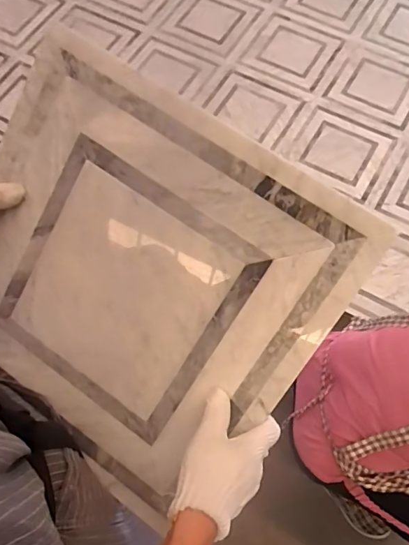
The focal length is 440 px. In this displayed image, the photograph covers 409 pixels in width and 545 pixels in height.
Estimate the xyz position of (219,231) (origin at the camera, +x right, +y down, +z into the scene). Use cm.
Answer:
(1.4, -3.8, 43.6)

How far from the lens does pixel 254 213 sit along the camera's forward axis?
425mm

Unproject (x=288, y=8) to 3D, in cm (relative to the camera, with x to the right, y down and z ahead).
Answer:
(40.3, -124.4, 227.4)

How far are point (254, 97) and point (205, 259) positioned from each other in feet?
5.634

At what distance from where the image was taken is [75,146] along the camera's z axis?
48.7 centimetres

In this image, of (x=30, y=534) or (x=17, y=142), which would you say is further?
(x=17, y=142)

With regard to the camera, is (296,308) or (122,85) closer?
(296,308)

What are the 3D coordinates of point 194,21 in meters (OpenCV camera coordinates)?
(-0.044, -1.141, 2.214)

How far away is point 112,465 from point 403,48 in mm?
2250

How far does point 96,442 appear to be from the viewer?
1.590ft

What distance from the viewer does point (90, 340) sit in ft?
1.601

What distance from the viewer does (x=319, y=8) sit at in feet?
7.502

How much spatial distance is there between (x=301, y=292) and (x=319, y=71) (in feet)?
6.213

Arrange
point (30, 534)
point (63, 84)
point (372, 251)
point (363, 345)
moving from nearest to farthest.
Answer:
point (30, 534)
point (372, 251)
point (63, 84)
point (363, 345)

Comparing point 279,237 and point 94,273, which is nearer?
point 279,237

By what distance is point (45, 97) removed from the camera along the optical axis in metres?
0.495

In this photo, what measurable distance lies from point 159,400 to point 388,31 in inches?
89.63

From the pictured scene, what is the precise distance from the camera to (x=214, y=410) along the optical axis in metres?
0.415

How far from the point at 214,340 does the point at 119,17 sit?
92.67 inches

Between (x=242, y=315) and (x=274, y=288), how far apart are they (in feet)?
0.133

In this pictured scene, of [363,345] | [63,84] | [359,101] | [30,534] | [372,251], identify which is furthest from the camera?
[359,101]

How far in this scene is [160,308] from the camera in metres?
0.462

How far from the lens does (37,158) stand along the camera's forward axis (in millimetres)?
508
